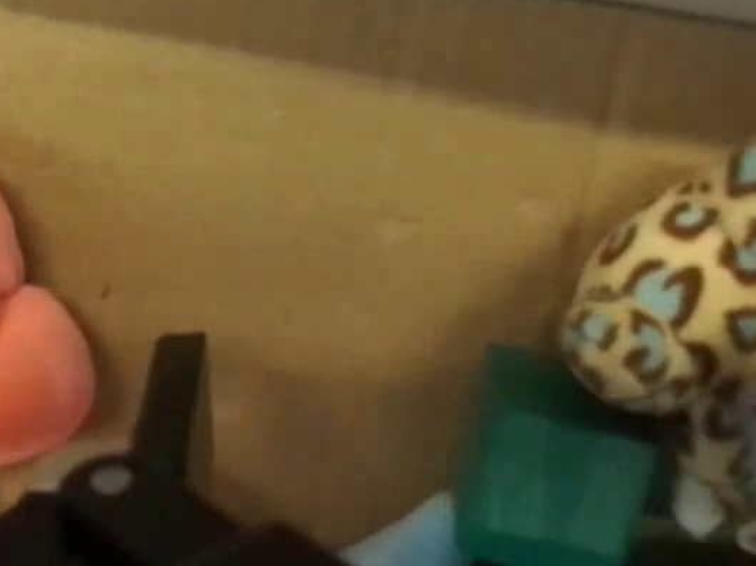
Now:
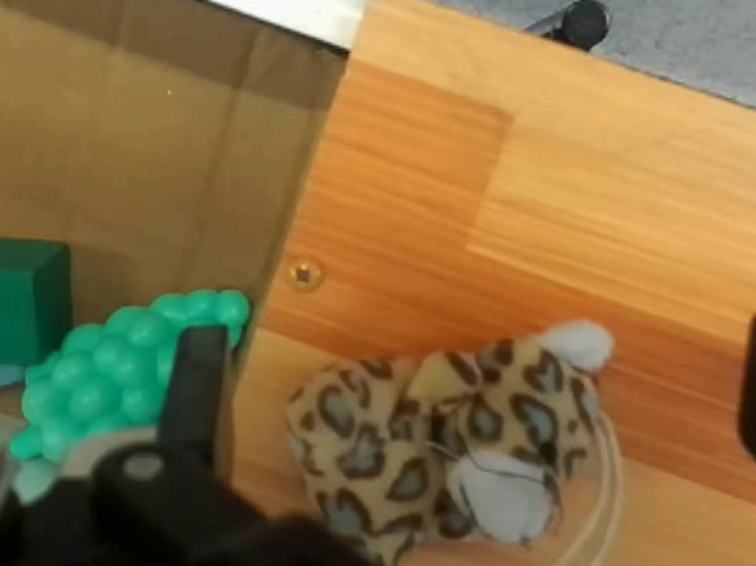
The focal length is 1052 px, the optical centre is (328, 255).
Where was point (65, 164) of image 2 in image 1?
[532, 318]
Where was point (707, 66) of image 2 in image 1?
out of view
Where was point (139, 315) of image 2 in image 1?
hidden
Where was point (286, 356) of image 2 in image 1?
out of view
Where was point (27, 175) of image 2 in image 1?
[469, 344]
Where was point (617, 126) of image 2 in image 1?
out of view
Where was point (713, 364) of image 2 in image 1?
out of view
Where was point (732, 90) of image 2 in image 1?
out of view
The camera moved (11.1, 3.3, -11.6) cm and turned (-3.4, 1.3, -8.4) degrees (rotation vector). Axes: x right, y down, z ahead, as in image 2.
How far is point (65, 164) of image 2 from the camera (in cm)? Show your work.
In image 1: (532, 318)
Lens distortion: small
Without the rotation = (532, 318) rotated by (3.4, -1.3, 8.4) degrees = (500, 283)
Disparity in x = 500 - 65 = 435 px
Pixels from centre = 500 - 328 = 172 px
Depth = (focal length * move right - pixels from centre * move ahead) / disparity = (1052 * 11.1 - 172 * (-11.6)) / 435 = (11677.2 - (-1995.2)) / 435 = 13672.4 / 435 = 31.4 cm
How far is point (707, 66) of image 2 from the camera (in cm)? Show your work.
In image 1: out of view, so can't triangulate
Depth by eye ≈ 73.8 cm
